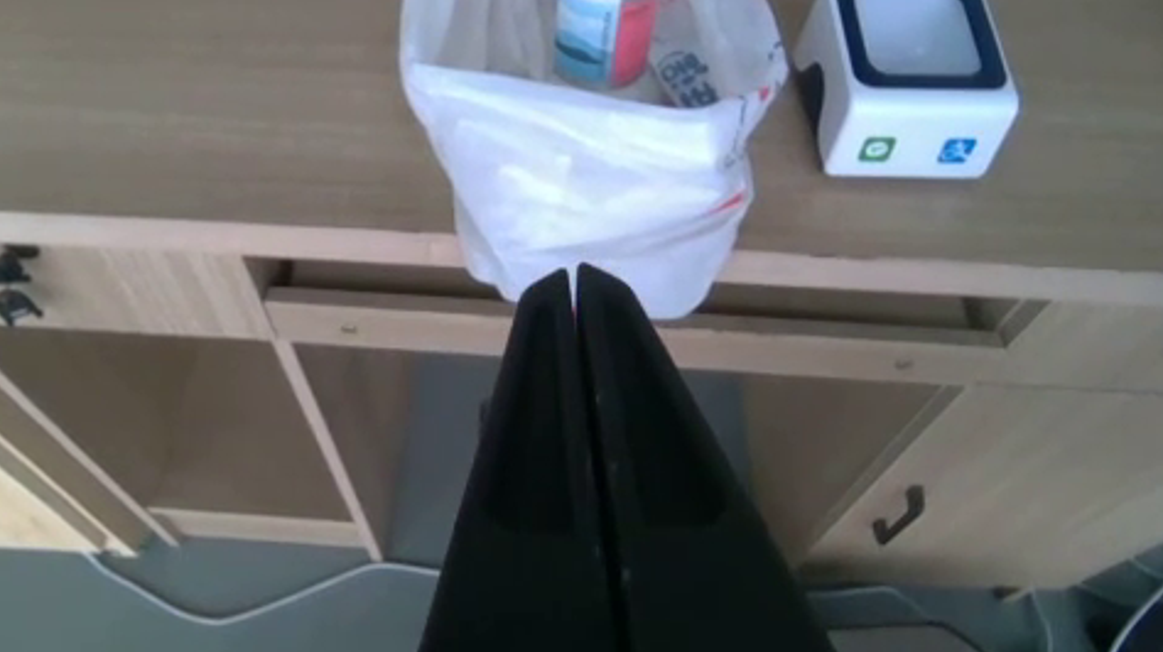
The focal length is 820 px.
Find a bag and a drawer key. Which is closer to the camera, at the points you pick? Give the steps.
Bag: pixel (599, 180), depth ≈ 37.4 cm
Drawer key: pixel (889, 533), depth ≈ 76.7 cm
Depths: 37.4 < 76.7
Answer: bag
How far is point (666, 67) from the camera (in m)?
0.51
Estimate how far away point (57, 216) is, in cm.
46.9
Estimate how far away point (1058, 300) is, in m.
0.47
